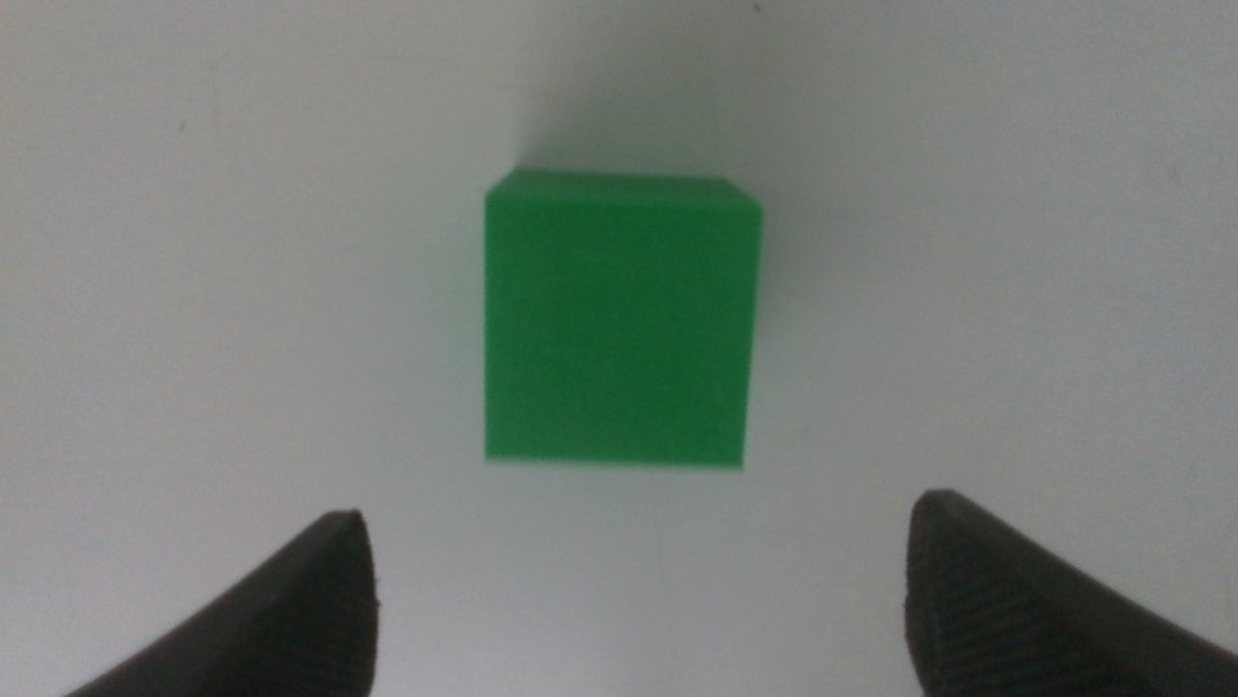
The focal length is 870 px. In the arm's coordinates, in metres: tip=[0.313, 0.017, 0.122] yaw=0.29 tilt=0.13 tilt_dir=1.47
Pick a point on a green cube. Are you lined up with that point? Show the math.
Green cube: pixel (621, 252)
Going straight down, the gripper lands at: (629, 464)
Gap right in the picture ≈ 0.000 m
Gap up in the picture ≈ 0.039 m
Picture right, in the arm's axes = (cos(yaw), sin(yaw)) = (cos(0.29), sin(0.29)) = (0.958, 0.286)
Picture up, in the arm's axes = (-sin(yaw), cos(yaw)) = (-0.286, 0.958)
Move = gap right × picture right + gap up × picture up = 0.000 × (0.958, 0.286) + 0.039 × (-0.286, 0.958) = (-0.011, 0.037) m
New position = tip + move = (0.313, 0.017) + (-0.011, 0.037) = (0.302, 0.054) m
Length of the move = √((-0.011)² + 0.037²) = 0.039 m
Lined up (within 0.02 m)? 0.039 ≥ 0.02, so no
